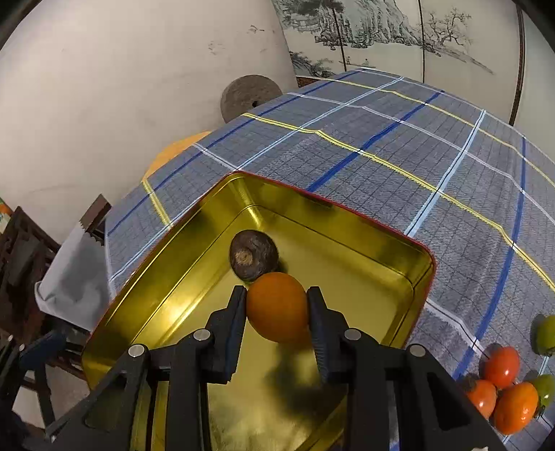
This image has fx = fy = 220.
(1) Pick the nearer of pixel (290,364) and pixel (331,51).
Solution: pixel (290,364)
(2) Where along the depth axis is pixel (186,346), counting from the camera (millimeters)? Just the number.
Solution: 66
(3) closer to camera: pixel (140,250) or pixel (411,226)?
Solution: pixel (411,226)
(4) i need the depth for pixel (310,175)
(Unit: millimeters) Just the number.
Solution: 233
(5) Could you tell me how far apart pixel (310,175) and pixel (180,156) really are (millimeters)? Just the number.
Solution: 242
(6) Let me check the distance from pixel (140,250) to pixel (186,346). (Unit: millimeters) Just the number.
Solution: 216
(7) what depth is pixel (180,156) at
(Unit: millimeters) Just the number.
Solution: 347
(8) Roughly how far is pixel (331,51) from pixel (411,226) in the actual scene (millimeters)? Just the number.
Solution: 1334
